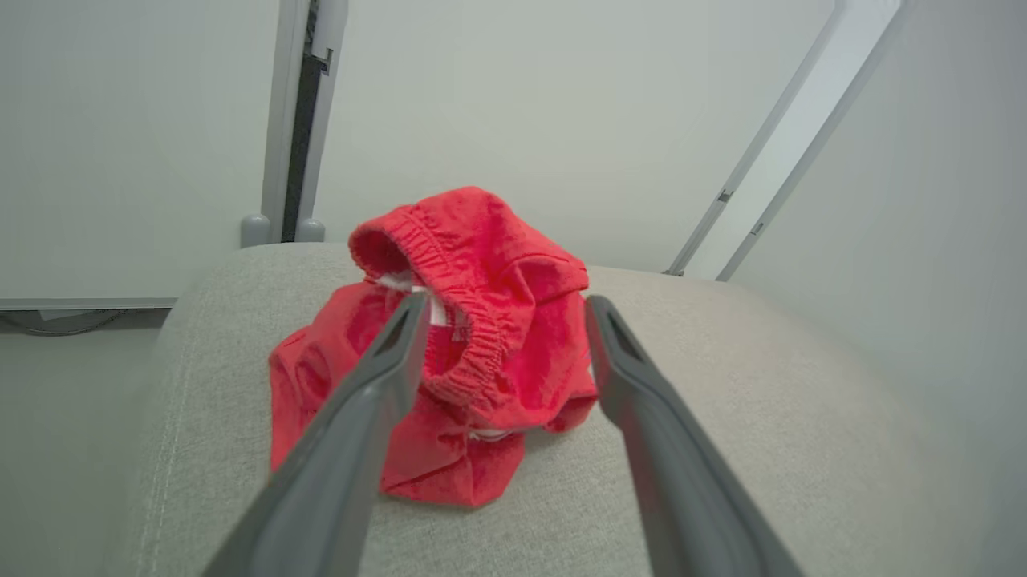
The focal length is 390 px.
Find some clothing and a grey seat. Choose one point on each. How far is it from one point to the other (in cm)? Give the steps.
Clothing: at (513, 264), depth ≈ 17.6 cm
Grey seat: at (801, 449), depth ≈ 35.2 cm
Offset in the image plane ≈ 31.2 cm
Depth offset = 35.2 - 17.6 = 17.6 cm
Distance = √(offset in the image plane² + depth offset²) = √(31.2² + 17.6²) = 35.8 cm
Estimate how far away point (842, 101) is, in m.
0.837
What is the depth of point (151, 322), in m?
0.653
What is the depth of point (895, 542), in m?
0.307
